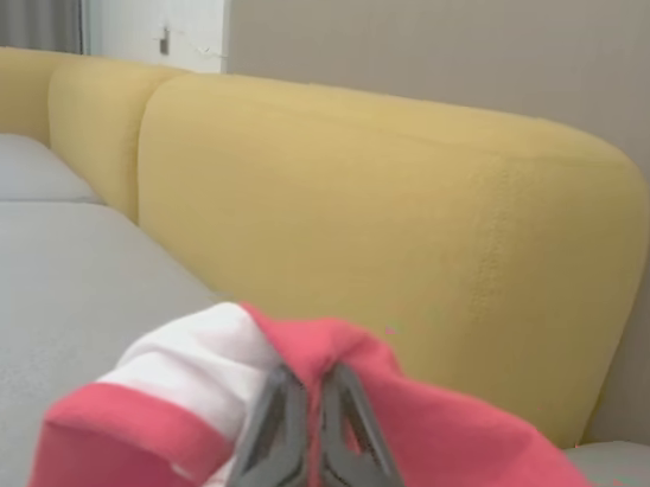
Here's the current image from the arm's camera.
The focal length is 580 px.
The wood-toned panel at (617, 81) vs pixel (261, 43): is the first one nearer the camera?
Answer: Yes.
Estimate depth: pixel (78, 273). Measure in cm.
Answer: Seen from the camera, pixel (78, 273) lies at a depth of 93.1 cm.
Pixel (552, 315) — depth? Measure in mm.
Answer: In this image, the depth of pixel (552, 315) is roughly 635 mm.
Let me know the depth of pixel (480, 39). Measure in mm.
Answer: From the lens, pixel (480, 39) is about 992 mm away.
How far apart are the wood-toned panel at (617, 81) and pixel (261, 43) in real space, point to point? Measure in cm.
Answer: The wood-toned panel at (617, 81) and pixel (261, 43) sit about 103.4 cm from each other.
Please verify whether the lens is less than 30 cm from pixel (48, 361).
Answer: No.
